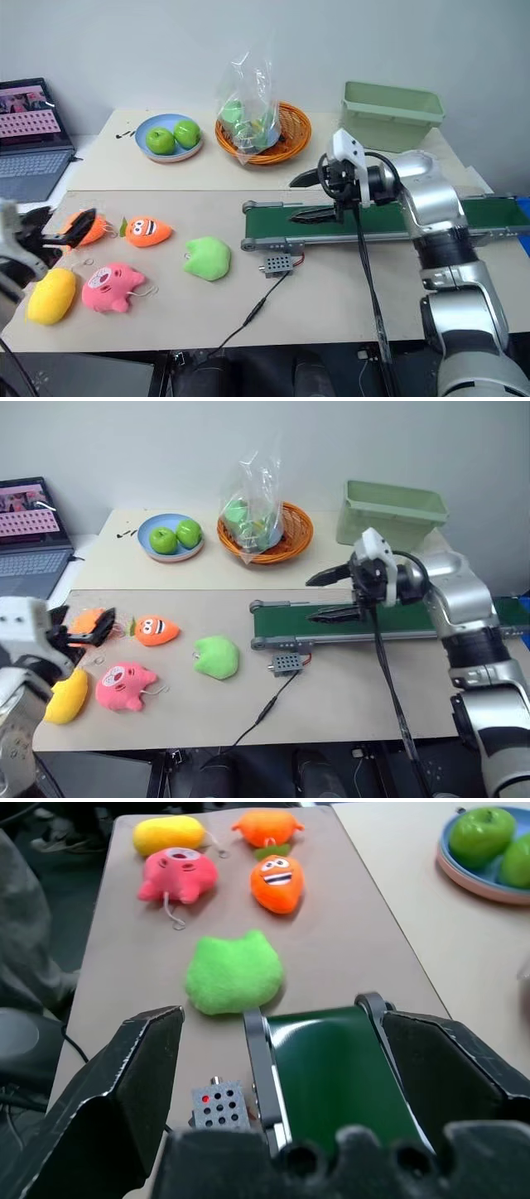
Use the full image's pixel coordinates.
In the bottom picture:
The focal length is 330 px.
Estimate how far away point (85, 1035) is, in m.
0.314
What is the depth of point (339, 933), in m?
0.400
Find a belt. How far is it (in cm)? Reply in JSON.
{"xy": [331, 1075], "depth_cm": 22.6}
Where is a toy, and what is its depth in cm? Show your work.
Position in the image: (168, 836)
Endpoints: (133, 840), (204, 828)
Span in the image = √((204 − 133)² + (840 − 828)²) = 72 px
Real span ≈ 10.7 cm
Distance = focal length × real span / span in the image = 330 × 10.7 / 72 = 49.0 cm
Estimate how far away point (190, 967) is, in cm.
32.3
